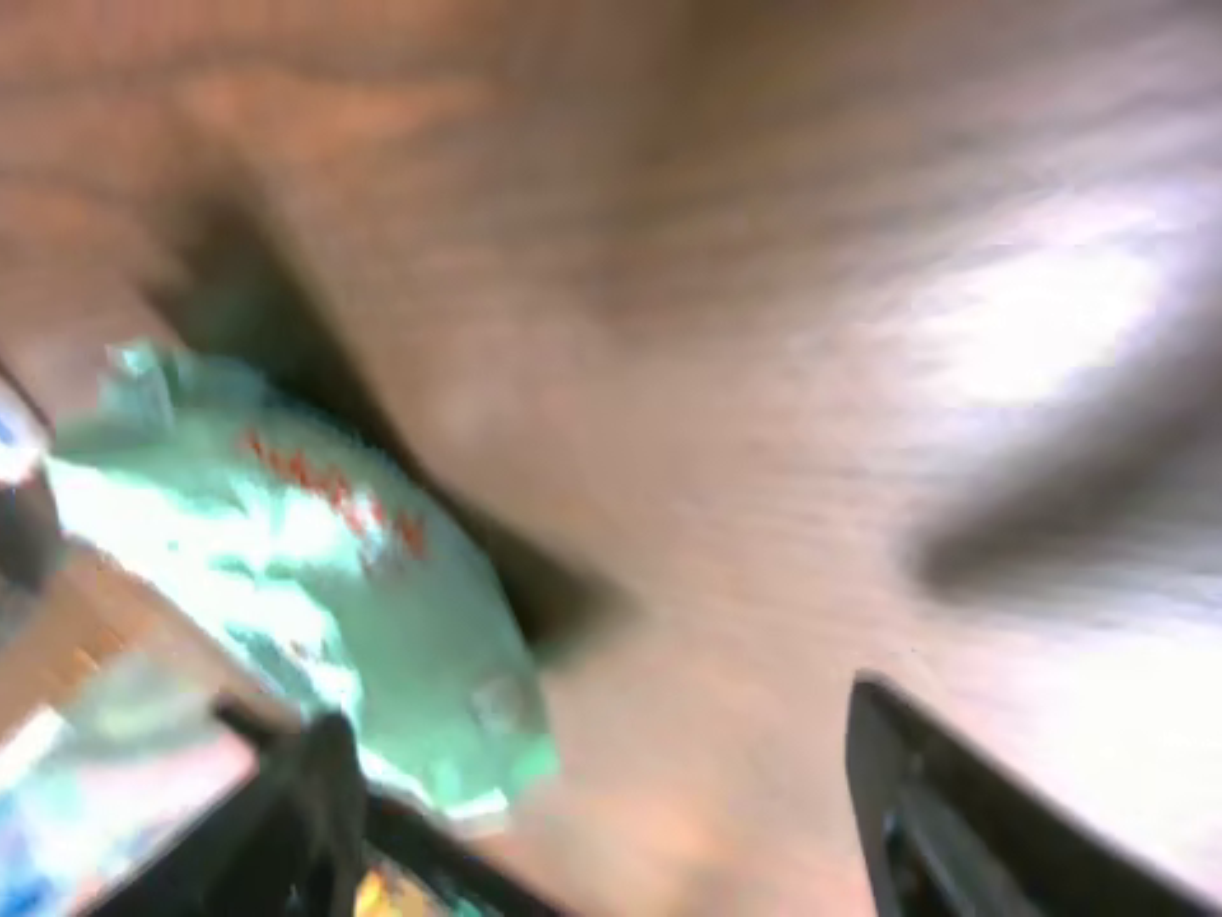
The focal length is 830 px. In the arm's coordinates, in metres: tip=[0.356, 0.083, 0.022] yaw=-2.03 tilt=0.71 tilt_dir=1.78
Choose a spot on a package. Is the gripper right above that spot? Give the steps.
Package: at (266, 520)
Going straight down, the gripper lands at: (723, 548)
Error right in the image ≈ -0.070 m
Error up in the image ≈ -0.018 m, after correcting for the viewing angle (in raw pixels, the point is above the landing spot)
Image right, in the arm's axes = (cos(yaw), sin(yaw)) = (cos(-2.03), sin(-2.03)) = (-0.443, -0.896)
Image up, in the arm's axes = (-sin(yaw), cos(yaw)) = (0.896, -0.443)
Move = error right * image right + error up * image up = -0.070 * (-0.443, -0.896) + (-0.018) * (0.896, -0.443) = (0.015, 0.071) m
New position = tip + move = (0.356, 0.083) + (0.015, 0.071) = (0.371, 0.154) m
Length of the move = sqrt(0.015^2 + 0.071^2) = 0.073 m
Lined up (within 0.02 m)? 0.073 >= 0.02, so no
